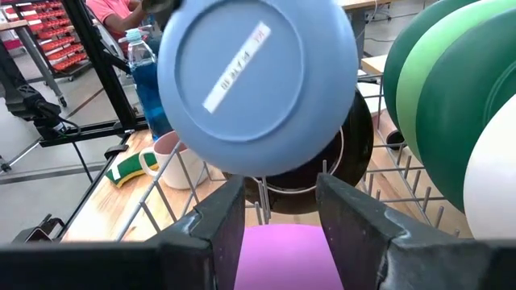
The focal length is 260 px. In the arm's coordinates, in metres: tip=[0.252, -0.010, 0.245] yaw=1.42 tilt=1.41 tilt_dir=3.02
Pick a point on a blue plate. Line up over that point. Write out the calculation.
Blue plate: at (259, 60)
Where the gripper would land: below the image
Offset right in the image ≈ -0.008 m
Offset up in the image ≈ 0.126 m
Image right, in the arm's axes = (cos(yaw), sin(yaw)) = (cos(1.42), sin(1.42)) = (0.150, 0.989)
Image up, in the arm's axes = (-sin(yaw), cos(yaw)) = (-0.989, 0.150)
Move = offset right × image right + offset up × image up = -0.008 × (0.150, 0.989) + 0.126 × (-0.989, 0.150) = (-0.126, 0.011) m
Goal = tip + move = (0.252, -0.010) + (-0.126, 0.011) = (0.126, 0.001) m
Length of the move = √((-0.126)² + 0.011²) = 0.126 m
Lined up to begin with (within 0.02 m)? 0.126 ≥ 0.02, so no
